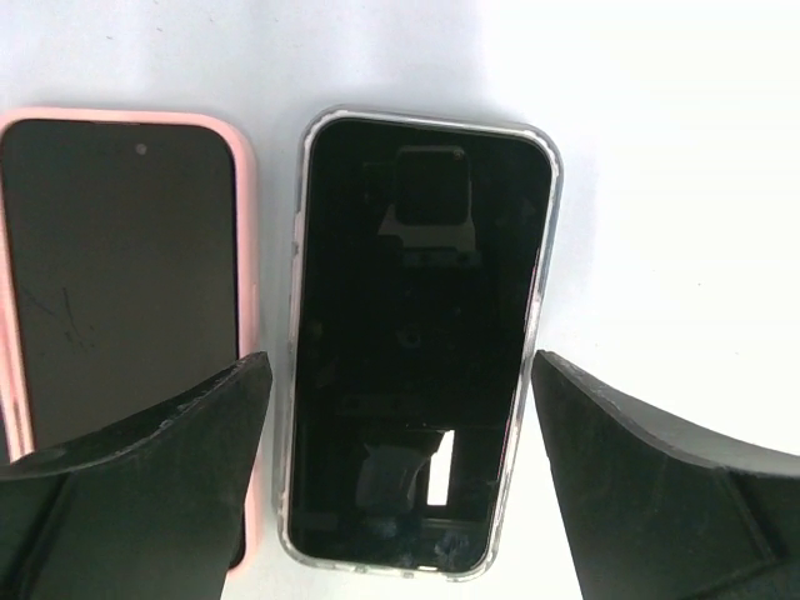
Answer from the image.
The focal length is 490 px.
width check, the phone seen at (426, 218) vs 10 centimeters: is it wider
no

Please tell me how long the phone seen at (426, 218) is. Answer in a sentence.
It measures roughly 14.5 centimeters.

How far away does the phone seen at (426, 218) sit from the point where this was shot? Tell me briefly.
Roughly 13.9 centimeters from the viewpoint.

